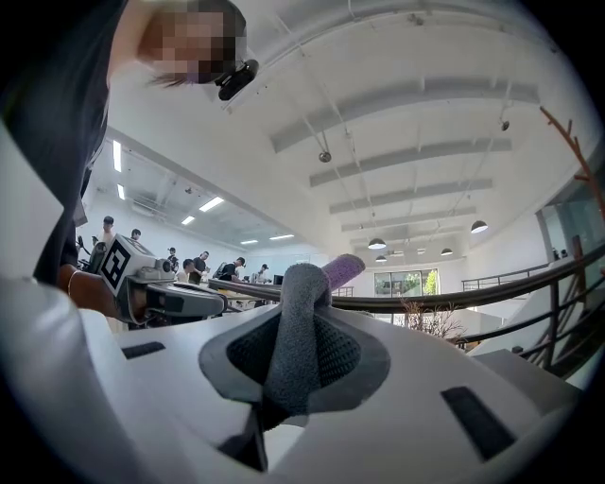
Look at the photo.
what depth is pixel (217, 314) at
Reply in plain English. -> Depth: 0.15 m.
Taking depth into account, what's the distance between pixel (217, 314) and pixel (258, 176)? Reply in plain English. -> Roughly 2.58 m.
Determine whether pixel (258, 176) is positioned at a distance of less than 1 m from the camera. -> No
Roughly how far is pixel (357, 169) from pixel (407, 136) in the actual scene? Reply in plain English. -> They're about 1.33 m apart.
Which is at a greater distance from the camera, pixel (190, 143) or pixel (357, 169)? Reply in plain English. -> Pixel (357, 169) lies farther out.
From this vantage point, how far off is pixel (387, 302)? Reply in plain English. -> Roughly 0.61 m from the viewpoint.
